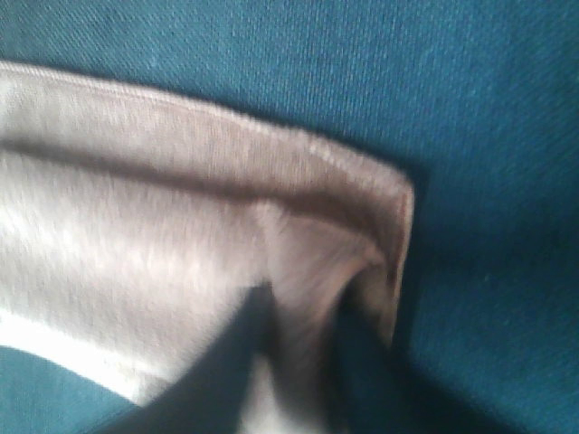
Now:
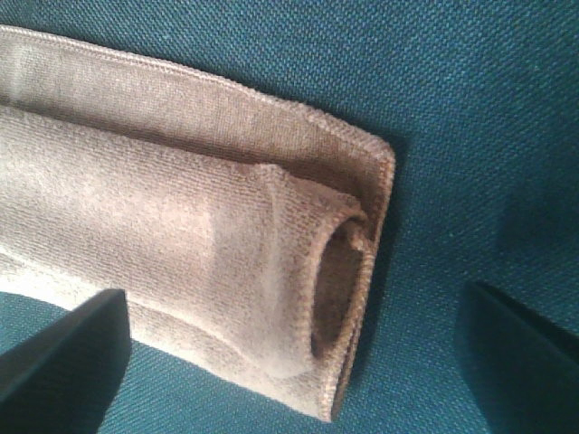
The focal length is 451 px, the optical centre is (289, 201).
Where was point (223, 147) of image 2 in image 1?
[219, 182]
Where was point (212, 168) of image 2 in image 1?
[201, 211]
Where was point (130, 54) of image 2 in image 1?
[115, 86]
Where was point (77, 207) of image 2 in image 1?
[57, 257]
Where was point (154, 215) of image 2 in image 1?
[138, 266]
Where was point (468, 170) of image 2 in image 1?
[501, 201]
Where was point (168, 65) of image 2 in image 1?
[155, 96]
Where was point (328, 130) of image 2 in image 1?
[333, 162]
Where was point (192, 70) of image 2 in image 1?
[180, 100]
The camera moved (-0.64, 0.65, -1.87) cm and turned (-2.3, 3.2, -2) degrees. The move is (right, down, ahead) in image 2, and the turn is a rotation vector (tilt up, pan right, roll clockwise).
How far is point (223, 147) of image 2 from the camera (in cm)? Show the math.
Same point in image 1: (219, 182)
Lens distortion: small
Without the rotation = (219, 182) rotated by (2.3, -3.2, 2) degrees = (194, 161)
Disparity in x = 194 - 223 = -29 px
Pixels from centre = 194 - 289 = -95 px
Depth = (focal length * move right - pixels from centre * move ahead) / disparity = (451 * (-0.64) - (-95) * (-1.87)) / (-29) = (-288.64 - 177.65) / (-29) = -466.29 / (-29) = 16.1 cm
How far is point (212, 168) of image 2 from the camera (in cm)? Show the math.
Same point in image 1: (201, 211)
Lens distortion: small
Without the rotation = (201, 211) rotated by (2.3, -3.2, 2) degrees = (175, 189)
Disparity in x = 175 - 212 = -37 px
Pixels from centre = 175 - 289 = -114 px
Depth = (focal length * move right - pixels from centre * move ahead) / disparity = (451 * (-0.64) - (-114) * (-1.87)) / (-37) = (-288.64 - 213.18) / (-37) = -501.82 / (-37) = 13.6 cm
